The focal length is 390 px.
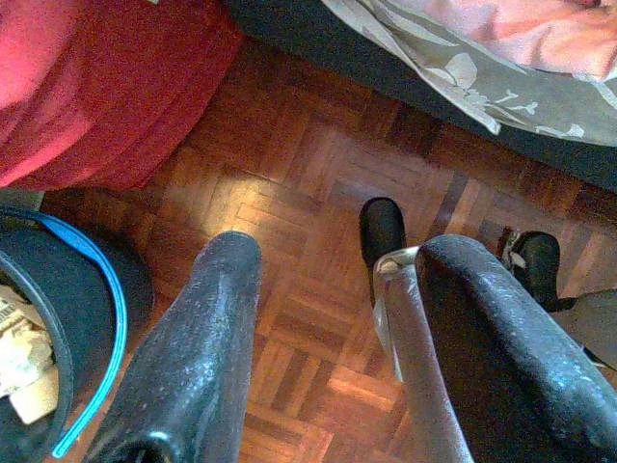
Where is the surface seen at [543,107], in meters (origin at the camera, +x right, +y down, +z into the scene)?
(0.217, -0.115, 0.365)

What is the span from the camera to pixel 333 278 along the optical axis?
2.189 ft

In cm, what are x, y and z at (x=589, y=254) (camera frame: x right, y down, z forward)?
(46.6, 4.1, 65.1)

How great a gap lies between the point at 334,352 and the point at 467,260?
2.089 ft

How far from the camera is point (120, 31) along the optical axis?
1.263 ft

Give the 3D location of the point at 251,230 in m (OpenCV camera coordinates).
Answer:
(-0.102, 0.000, 0.661)

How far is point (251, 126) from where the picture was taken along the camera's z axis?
634 millimetres

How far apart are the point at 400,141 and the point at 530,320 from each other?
60.1 cm

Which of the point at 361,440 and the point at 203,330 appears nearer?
the point at 203,330

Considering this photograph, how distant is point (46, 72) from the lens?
0.33 m

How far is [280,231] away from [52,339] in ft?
1.17

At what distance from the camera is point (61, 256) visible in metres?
0.45

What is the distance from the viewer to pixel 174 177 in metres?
0.65

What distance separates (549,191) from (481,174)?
11.8cm

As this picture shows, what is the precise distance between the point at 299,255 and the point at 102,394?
1.123 ft

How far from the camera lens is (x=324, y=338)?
0.68 metres

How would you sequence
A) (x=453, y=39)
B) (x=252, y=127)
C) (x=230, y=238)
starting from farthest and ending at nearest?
(x=252, y=127) > (x=453, y=39) > (x=230, y=238)

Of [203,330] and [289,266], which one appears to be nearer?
[203,330]

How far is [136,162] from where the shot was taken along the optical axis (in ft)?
1.78

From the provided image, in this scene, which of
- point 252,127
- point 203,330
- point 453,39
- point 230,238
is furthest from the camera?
point 252,127

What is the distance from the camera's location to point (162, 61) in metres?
0.46

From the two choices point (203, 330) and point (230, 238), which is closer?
point (203, 330)

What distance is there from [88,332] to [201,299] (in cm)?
44.7
